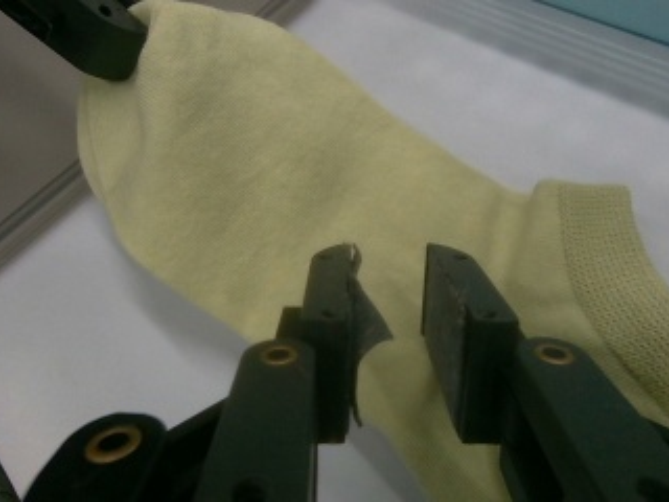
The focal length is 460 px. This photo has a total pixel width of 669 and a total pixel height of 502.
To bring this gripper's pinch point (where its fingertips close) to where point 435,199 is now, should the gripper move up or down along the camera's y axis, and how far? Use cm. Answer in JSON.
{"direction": "up", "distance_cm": 2.1}

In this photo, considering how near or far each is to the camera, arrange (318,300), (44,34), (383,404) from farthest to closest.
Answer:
1. (44,34)
2. (383,404)
3. (318,300)

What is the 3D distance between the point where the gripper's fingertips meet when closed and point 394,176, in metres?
0.037

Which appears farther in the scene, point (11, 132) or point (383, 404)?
point (11, 132)

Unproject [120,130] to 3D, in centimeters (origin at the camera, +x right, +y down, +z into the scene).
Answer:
(-6.2, -3.5, 13.3)

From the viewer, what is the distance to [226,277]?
115 mm

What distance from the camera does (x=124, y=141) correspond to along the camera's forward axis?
132 millimetres

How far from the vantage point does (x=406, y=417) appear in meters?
0.097

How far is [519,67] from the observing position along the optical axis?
0.170 m

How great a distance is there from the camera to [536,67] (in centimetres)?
16.8

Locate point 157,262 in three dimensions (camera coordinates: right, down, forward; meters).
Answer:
(-0.042, 0.003, 0.109)

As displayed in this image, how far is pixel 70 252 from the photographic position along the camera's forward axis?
0.164 m

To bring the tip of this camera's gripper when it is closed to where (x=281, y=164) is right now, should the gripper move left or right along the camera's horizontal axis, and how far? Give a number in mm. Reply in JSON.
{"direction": "left", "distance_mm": 26}

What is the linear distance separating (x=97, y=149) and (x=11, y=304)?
6.6 cm

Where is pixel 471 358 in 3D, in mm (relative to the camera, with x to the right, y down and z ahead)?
(21, 16, 69)

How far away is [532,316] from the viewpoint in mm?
101

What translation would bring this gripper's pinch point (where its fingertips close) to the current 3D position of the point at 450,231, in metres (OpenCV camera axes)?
(0.020, -0.012, 0.013)

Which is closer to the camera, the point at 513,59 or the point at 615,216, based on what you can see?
the point at 615,216

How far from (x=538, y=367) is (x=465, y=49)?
15.4cm

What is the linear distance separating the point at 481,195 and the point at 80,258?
0.138 metres

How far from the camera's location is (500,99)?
0.538 ft

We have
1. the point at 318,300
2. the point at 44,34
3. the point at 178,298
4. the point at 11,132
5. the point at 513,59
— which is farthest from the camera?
the point at 11,132

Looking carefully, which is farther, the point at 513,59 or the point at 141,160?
the point at 513,59

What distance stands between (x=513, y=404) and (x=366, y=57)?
157 millimetres

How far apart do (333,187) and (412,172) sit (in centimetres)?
2.5

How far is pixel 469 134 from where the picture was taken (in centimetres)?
15.9

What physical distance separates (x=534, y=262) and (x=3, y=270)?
17.6cm
